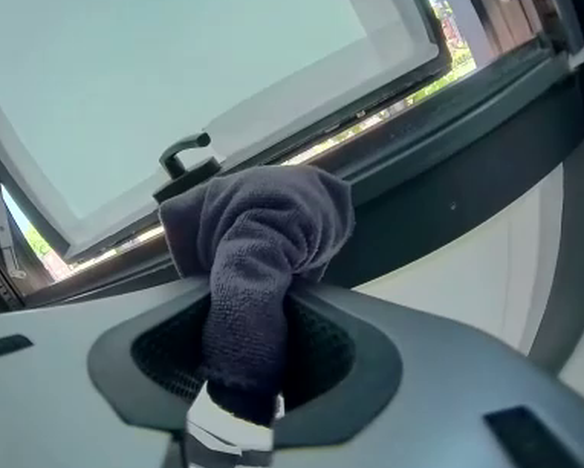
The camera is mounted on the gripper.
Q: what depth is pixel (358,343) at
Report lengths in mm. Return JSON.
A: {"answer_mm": 71}
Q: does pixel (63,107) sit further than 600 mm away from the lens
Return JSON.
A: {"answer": false}
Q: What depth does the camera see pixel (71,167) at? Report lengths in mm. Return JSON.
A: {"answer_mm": 307}
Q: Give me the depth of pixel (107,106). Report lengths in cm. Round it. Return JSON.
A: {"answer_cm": 25}
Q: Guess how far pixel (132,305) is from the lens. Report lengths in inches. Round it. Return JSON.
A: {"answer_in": 3}
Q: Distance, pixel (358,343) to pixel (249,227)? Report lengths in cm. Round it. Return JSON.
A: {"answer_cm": 6}
